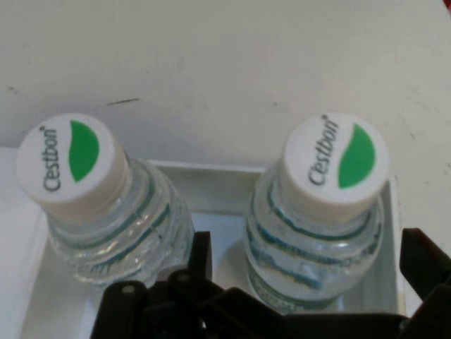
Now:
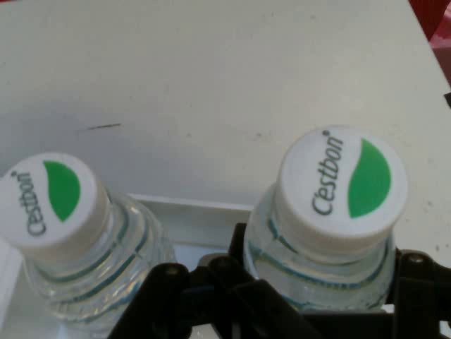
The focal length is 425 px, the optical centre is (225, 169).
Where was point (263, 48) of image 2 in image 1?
[277, 18]
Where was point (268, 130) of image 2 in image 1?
[284, 100]
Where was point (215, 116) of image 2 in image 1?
[230, 88]
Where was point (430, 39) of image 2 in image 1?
[448, 7]
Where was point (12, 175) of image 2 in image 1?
[40, 129]
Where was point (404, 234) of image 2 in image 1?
[423, 197]
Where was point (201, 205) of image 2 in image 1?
[220, 171]
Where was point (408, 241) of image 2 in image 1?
[427, 205]
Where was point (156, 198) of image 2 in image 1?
[176, 165]
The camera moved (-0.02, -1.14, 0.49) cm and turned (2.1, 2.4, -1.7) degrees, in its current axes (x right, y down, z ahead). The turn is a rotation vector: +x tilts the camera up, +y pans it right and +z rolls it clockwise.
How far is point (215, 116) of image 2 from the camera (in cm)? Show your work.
In image 1: (230, 88)
Lens distortion: small
With the camera's turn undone = (230, 88) rotated by (-2.1, -2.4, 1.7) degrees = (214, 104)
Disparity in y = 104 - 116 = -12 px
Pixels from centre = 104 - 169 = -65 px
Depth = (focal length * move down - pixels from centre * move ahead) / disparity = (425 * (-1.14) - (-65) * 0.49) / (-12) = (-484.5 - (-31.85)) / (-12) = -452.65 / (-12) = 37.7 cm
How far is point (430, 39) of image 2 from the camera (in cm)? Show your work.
In image 1: (448, 7)
Lens distortion: small
With the camera's turn undone = (448, 7) rotated by (-2.1, -2.4, 1.7) degrees = (427, 34)
Disparity in y = 34 - 39 = -5 px, too small to triangulate
Estimated depth ≈ 68.9 cm
